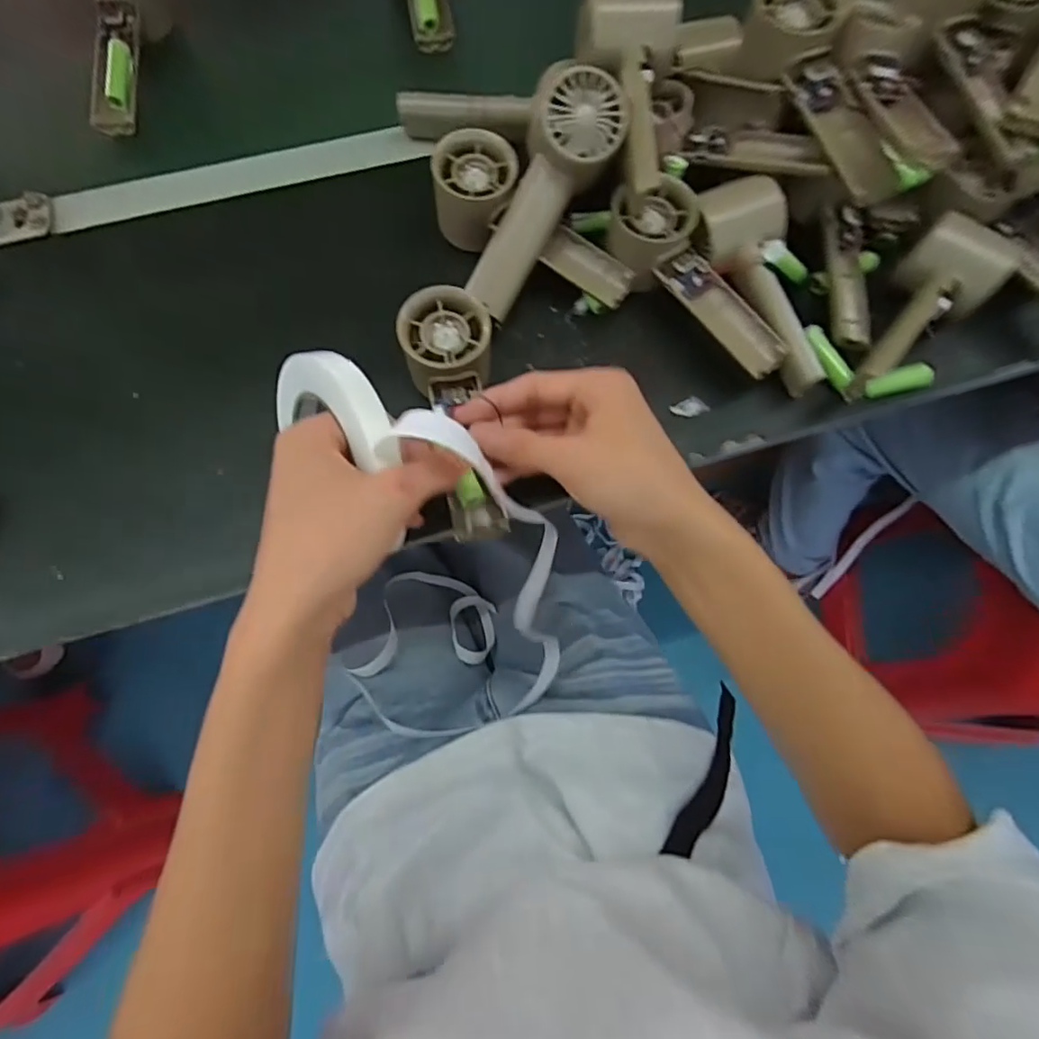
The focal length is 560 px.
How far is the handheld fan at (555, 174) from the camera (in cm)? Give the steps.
Edge pixels: (590, 65), (500, 322)
Physical span ≈ 18.6 cm
Span in the image = √((590 − 500)² + (322 − 65)²) = 272 px
Distance from the camera = focal length × physical span ÷ span in the image = 560 × 18.6 ÷ 272 = 38.3 cm
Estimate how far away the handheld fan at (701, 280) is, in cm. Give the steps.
Edge pixels: (618, 187), (785, 356)
Physical span ≈ 16.6 cm
Span in the image = √((785 − 618)² + (356 − 187)²) = 238 px
Distance from the camera = focal length × physical span ÷ span in the image = 560 × 16.6 ÷ 238 = 39.1 cm
